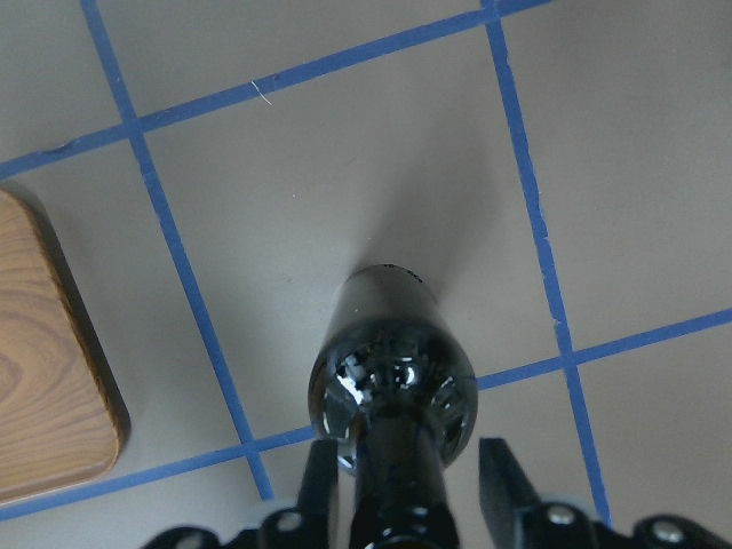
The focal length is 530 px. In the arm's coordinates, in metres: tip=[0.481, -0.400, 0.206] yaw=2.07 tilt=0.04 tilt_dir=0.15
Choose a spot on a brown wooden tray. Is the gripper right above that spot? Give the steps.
Brown wooden tray: at (60, 426)
Spot straight below the gripper: (407, 466)
Gap right in the picture ≈ -0.245 m
Gap up in the picture ≈ -0.081 m, after correcting for the viewing angle (in raw pixels, the point is above the landing spot)
Picture right, in the arm's axes = (cos(yaw), sin(yaw)) = (cos(2.07), sin(2.07)) = (-0.479, 0.878)
Picture up, in the arm's axes = (-sin(yaw), cos(yaw)) = (-0.878, -0.479)
Move = gap right · picture right + gap up · picture up = -0.245 · (-0.479, 0.878) + (-0.081) · (-0.878, -0.479) = (0.188, -0.176) m
Goal = tip + move = (0.481, -0.400) + (0.188, -0.176) = (0.669, -0.576) m
Distance to move = √(0.188² + (-0.176)²) = 0.258 m
Lined up (within 0.02 m)? 0.258 ≥ 0.02, so no
